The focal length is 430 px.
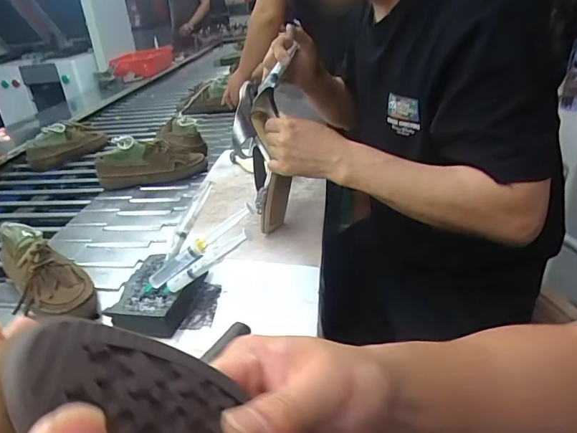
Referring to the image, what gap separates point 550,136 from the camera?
1.741 feet

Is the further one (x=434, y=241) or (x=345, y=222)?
(x=345, y=222)

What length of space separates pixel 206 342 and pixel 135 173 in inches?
25.17

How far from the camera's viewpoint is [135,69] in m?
2.291

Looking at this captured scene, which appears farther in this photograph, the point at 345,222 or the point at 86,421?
the point at 345,222

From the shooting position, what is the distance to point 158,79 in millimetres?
2393

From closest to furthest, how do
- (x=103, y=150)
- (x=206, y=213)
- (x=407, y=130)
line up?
(x=407, y=130) → (x=206, y=213) → (x=103, y=150)

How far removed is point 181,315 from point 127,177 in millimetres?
589

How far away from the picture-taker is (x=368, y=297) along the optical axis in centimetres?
79.2

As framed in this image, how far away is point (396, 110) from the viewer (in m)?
0.671

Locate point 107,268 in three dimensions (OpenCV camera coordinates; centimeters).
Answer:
(-31.6, 9.1, 72.6)

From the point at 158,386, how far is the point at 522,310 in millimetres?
800

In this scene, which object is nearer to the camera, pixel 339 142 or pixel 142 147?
pixel 339 142

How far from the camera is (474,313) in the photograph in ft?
2.642

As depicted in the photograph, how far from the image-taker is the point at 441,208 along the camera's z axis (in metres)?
0.556

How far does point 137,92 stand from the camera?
2.126m

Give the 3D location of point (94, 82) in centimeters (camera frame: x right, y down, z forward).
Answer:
(-104.3, -71.8, 222.4)

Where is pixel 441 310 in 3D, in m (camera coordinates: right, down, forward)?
(0.277, 0.172, 0.804)

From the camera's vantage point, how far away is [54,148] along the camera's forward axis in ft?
3.963

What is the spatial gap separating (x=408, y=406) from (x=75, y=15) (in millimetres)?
2740

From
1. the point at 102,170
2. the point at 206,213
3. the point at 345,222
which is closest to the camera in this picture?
the point at 206,213

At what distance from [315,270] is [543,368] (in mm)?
305

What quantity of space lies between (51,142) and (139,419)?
50.08 inches
